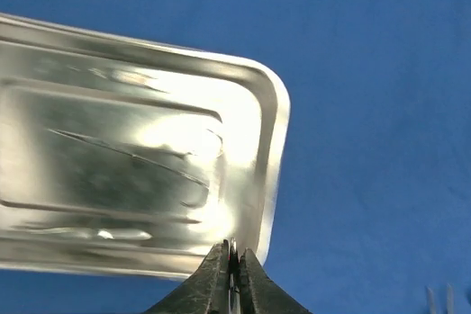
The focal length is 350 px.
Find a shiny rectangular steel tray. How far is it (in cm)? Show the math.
Pixel: (113, 155)
Edge pixels: (108, 272), (124, 39)
Size in the image = √((124 - 108)² + (272 - 39)²) = 234 px
Physical size ≈ 17.6 cm
Distance = focal length · physical size / size in the image = 350 · 17.6 / 234 = 26.3 cm
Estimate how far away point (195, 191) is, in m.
0.287
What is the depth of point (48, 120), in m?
0.259
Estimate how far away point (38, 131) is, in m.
0.259
